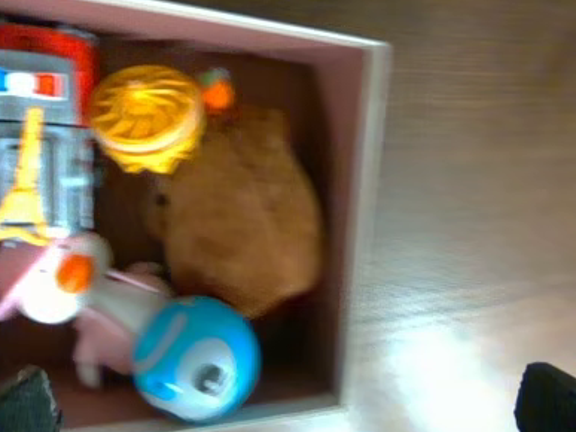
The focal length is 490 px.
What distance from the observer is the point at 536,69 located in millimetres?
383

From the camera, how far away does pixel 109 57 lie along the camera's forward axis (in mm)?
272

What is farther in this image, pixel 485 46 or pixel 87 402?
pixel 485 46

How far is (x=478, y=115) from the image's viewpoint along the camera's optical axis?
0.370 m

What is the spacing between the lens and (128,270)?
0.952 feet

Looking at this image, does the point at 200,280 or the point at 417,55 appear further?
the point at 417,55

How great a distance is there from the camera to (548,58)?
0.385m

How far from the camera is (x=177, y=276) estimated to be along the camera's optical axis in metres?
0.260

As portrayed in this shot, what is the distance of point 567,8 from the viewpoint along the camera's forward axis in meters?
0.384

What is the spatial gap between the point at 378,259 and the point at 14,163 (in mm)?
248

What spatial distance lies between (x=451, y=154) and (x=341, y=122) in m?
0.142

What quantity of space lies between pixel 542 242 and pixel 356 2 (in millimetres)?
259

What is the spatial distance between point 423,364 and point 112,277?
10.19 inches

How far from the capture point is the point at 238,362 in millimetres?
227

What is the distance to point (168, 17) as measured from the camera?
0.206m

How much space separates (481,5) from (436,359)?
0.912 feet

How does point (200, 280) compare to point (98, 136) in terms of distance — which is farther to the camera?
point (200, 280)

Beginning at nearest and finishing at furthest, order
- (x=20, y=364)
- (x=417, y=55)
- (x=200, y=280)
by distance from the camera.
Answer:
(x=200, y=280) → (x=20, y=364) → (x=417, y=55)

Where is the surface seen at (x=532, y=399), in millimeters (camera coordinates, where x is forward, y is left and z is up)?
(90, -46, -35)

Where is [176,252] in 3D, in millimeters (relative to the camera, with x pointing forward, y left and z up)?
(256, 59, -19)

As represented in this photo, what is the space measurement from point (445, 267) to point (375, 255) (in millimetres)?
67

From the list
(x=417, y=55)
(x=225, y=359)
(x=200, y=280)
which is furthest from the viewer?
(x=417, y=55)

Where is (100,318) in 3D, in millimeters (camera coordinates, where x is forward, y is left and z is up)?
(249, 97, -53)
